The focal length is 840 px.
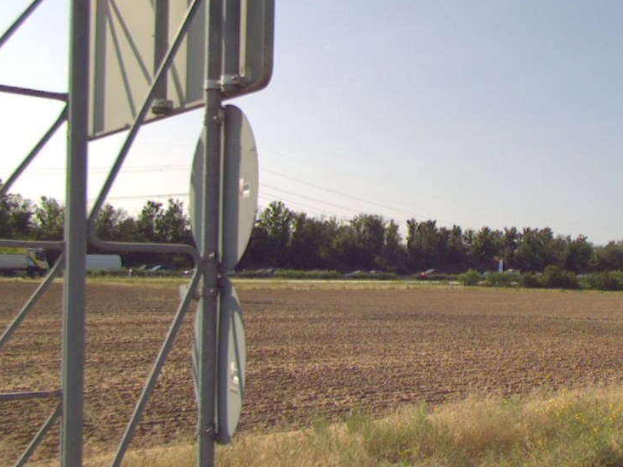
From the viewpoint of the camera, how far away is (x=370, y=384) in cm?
1258

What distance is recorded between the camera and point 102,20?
9.24 ft

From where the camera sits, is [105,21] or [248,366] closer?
[105,21]

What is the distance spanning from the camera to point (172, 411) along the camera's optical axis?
10094 mm

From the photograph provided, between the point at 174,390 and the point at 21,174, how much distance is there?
7810 mm

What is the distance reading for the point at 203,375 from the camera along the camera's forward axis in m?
12.8

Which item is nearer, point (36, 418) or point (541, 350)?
point (36, 418)

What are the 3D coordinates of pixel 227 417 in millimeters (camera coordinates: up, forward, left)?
(-2057, 9755, 966)

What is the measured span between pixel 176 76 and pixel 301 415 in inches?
286

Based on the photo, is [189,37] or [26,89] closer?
[189,37]

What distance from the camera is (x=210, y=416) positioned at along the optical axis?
32.4 feet

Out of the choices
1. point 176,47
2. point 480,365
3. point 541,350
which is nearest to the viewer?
point 176,47

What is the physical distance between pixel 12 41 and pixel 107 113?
168 centimetres

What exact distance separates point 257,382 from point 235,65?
9.64 metres

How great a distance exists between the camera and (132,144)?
2.94m

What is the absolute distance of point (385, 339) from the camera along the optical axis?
2021 cm

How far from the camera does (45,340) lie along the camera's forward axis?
1718cm

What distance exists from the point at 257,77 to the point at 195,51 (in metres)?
0.24

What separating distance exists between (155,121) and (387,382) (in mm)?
10352

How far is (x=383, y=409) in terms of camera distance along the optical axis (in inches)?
408

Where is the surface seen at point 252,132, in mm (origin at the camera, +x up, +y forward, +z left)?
(346, 3045, 204)

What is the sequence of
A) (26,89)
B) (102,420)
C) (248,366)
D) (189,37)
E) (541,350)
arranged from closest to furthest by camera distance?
(189,37), (26,89), (102,420), (248,366), (541,350)

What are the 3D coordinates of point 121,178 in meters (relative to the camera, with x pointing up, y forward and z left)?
(0.17, 2.82, 0.62)
